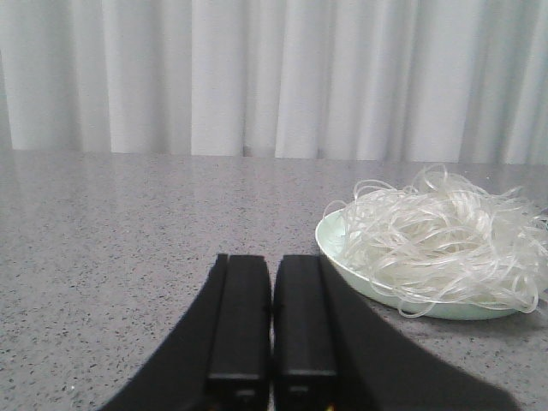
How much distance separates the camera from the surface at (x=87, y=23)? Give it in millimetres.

674 millimetres

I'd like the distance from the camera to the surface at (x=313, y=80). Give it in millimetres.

709 millimetres

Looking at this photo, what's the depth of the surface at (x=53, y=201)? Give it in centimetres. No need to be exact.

49 centimetres

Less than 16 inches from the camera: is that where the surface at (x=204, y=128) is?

no

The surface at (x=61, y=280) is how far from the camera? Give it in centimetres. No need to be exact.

32 centimetres

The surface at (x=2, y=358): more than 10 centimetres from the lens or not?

yes

